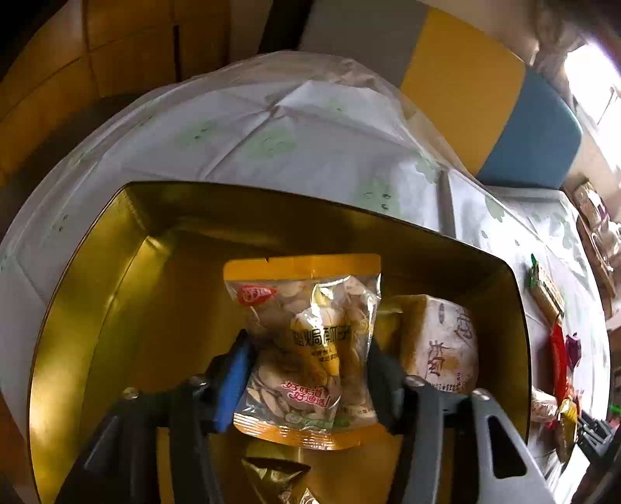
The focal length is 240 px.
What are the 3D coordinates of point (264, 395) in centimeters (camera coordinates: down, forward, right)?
(4.7, 8.1, -1.5)

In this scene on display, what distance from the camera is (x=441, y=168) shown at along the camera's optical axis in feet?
0.83

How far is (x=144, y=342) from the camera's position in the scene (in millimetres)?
119

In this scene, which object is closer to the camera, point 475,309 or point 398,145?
point 475,309

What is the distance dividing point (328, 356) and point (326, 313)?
17 millimetres

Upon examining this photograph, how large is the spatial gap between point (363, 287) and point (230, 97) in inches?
12.66

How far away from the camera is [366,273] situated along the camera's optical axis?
0.307 ft

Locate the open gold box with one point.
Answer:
[97, 294]

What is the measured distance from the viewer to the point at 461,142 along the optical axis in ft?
1.93

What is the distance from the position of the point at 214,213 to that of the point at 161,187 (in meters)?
0.04

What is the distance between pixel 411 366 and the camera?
10.8 centimetres

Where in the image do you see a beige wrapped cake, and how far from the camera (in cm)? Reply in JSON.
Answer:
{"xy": [443, 341], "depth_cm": 11.5}

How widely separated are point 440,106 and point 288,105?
616mm

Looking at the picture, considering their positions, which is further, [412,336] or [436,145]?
[436,145]

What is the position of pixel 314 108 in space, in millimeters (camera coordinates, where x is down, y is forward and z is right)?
(-224, 273, 14)

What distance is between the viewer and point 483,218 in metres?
0.23

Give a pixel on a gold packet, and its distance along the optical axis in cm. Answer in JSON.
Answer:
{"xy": [275, 473], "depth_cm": 7.8}

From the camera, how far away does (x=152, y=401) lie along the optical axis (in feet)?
0.20

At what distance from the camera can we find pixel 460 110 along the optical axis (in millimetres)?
512

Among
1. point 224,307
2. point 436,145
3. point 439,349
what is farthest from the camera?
point 436,145
